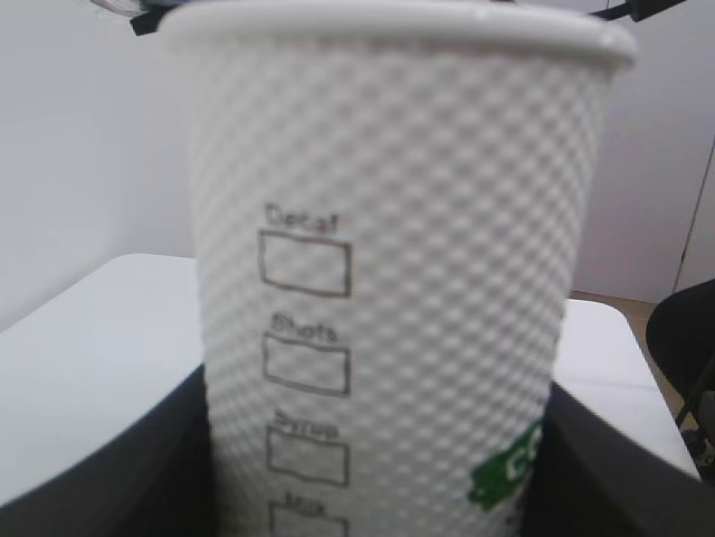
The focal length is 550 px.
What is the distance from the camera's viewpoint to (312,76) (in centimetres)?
6.3

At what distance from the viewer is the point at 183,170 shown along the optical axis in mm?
829

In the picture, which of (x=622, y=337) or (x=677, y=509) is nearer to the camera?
(x=677, y=509)

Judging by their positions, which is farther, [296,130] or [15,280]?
[15,280]

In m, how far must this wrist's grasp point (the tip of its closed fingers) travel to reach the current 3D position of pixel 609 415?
0.403

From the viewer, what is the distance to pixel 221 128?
7.0 centimetres

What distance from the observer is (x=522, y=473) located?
8.6 centimetres

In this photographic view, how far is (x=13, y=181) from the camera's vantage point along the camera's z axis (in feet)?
1.772

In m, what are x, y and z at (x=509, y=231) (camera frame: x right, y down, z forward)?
(0.019, -0.002, 0.069)

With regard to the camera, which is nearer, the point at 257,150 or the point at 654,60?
the point at 257,150

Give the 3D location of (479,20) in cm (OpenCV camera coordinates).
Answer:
(1.3, -2.5, 5.9)

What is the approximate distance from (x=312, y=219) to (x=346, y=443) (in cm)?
3.3

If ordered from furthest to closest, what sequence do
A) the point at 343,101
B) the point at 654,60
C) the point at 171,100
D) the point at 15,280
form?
1. the point at 654,60
2. the point at 171,100
3. the point at 15,280
4. the point at 343,101

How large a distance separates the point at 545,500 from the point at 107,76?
689mm

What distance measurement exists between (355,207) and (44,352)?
1.775 ft

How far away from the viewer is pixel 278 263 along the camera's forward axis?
7.2cm

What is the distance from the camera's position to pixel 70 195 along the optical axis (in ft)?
2.028

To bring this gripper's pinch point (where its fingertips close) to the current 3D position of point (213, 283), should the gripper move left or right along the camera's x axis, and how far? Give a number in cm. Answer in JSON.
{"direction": "left", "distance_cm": 2.4}

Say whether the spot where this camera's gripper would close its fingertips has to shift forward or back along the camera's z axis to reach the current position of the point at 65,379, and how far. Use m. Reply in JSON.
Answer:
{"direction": "forward", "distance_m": 0.356}

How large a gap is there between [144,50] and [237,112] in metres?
0.730

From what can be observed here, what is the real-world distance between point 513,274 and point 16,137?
591 millimetres

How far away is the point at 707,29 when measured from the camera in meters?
1.660

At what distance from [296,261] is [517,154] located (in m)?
0.030

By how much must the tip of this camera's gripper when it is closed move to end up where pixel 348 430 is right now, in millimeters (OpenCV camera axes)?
(-4, -7, -43)

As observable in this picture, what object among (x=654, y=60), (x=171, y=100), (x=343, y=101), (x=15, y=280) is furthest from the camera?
(x=654, y=60)

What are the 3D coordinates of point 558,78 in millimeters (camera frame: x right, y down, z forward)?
(23, -20, 64)

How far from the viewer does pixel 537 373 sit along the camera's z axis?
8.3cm
